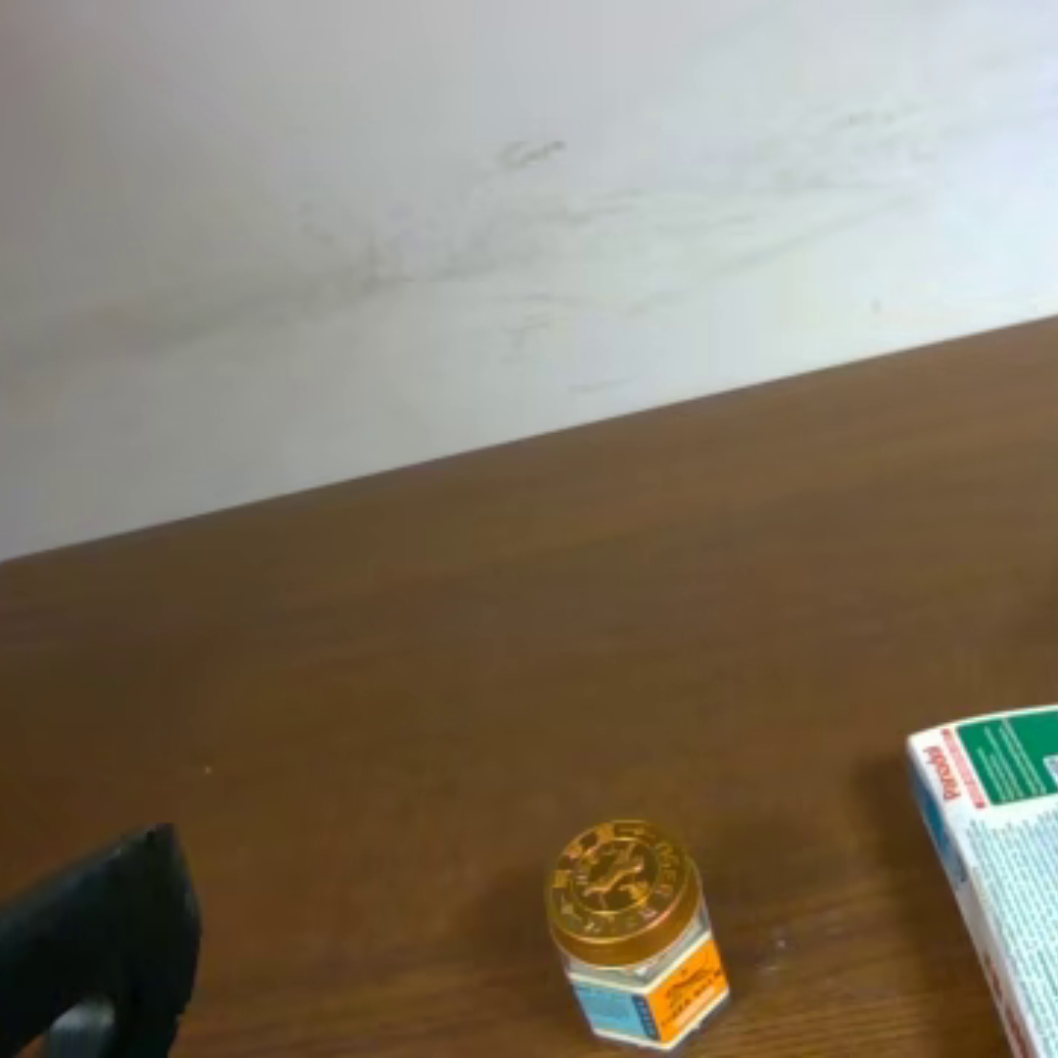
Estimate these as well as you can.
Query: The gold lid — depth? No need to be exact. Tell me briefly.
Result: Around 9 in.
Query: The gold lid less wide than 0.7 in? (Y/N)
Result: N
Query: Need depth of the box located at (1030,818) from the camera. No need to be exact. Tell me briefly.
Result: Looks like 10 in.
